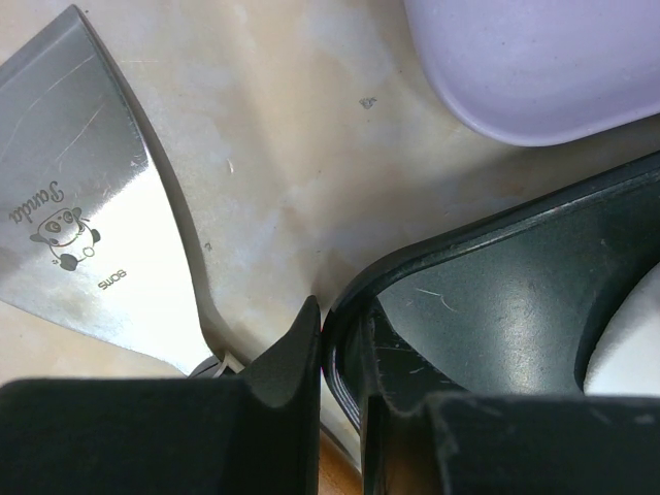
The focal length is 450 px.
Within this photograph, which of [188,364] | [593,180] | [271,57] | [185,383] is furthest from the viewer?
[188,364]

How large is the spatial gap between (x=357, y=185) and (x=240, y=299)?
0.055 metres

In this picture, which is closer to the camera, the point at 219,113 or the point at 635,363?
the point at 219,113

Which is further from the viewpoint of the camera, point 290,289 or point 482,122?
point 290,289

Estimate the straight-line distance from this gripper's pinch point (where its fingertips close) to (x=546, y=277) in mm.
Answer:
70

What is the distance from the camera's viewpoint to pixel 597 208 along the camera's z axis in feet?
0.452

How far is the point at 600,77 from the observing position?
118 mm

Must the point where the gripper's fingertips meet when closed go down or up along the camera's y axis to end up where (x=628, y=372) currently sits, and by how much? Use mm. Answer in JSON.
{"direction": "down", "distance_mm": 28}

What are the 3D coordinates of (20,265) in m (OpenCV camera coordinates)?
(-0.094, 0.005, 0.136)

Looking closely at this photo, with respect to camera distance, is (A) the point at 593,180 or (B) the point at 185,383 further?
(A) the point at 593,180

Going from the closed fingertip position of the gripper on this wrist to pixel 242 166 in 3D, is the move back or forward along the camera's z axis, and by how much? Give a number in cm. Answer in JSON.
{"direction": "back", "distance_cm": 2.3}

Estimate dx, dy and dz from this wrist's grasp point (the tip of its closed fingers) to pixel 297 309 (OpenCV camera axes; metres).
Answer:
(-0.016, 0.002, 0.004)

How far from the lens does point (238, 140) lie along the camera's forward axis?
12.2 centimetres

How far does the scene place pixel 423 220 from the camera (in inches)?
5.44

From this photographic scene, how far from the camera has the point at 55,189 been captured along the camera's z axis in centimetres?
12.5

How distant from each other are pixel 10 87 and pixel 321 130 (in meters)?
0.077

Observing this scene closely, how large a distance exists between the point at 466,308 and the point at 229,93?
0.342 feet

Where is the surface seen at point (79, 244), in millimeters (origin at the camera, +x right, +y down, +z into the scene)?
(-74, -1, 133)

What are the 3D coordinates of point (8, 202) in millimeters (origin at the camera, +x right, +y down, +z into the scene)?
(-90, -13, 126)

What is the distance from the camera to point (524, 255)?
0.145m

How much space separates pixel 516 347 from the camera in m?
0.166

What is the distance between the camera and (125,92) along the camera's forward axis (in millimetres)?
113

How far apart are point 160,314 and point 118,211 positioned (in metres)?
0.036

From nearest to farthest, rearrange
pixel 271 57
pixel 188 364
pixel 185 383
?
pixel 185 383
pixel 271 57
pixel 188 364

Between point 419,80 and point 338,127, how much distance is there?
24mm

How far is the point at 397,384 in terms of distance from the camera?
82mm

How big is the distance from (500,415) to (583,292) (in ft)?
0.472
